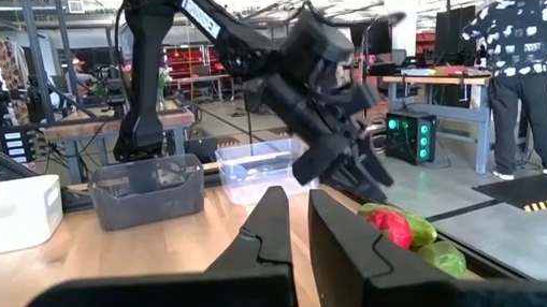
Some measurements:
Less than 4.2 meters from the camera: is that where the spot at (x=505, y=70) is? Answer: yes
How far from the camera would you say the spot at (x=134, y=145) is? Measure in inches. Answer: 27.1 inches
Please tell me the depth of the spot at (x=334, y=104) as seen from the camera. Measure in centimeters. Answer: 43.8 centimeters
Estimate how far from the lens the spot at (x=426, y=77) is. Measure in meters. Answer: 3.577 meters
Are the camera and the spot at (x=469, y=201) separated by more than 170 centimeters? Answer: yes
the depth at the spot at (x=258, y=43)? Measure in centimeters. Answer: 47.1 centimeters
